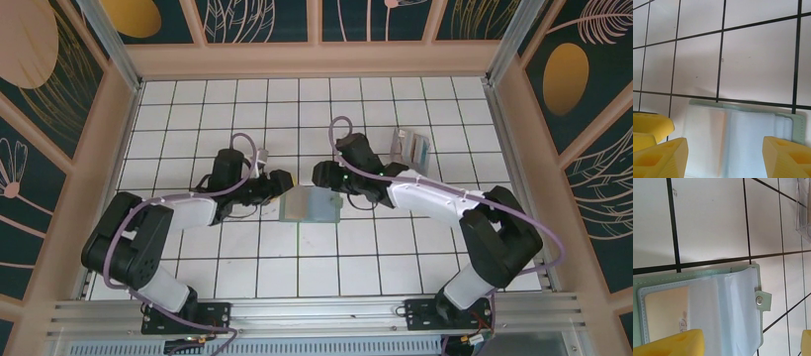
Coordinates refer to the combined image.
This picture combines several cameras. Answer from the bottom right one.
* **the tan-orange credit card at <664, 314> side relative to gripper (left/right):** Left
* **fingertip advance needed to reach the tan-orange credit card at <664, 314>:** 0.030 meters
